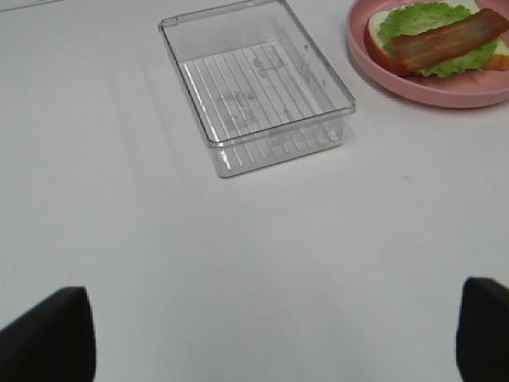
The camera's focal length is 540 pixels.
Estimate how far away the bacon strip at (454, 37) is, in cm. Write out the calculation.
Real size ≈ 12.3 cm
Edges: (395, 57), (508, 21)
Size in the image = √((508 - 395)² + (57 - 21)²) = 119 px
Depth = focal length · real size / size in the image = 540 · 12.3 / 119 = 55.8 cm
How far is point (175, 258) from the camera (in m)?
0.419
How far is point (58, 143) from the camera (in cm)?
49.9
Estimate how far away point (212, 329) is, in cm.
38.0
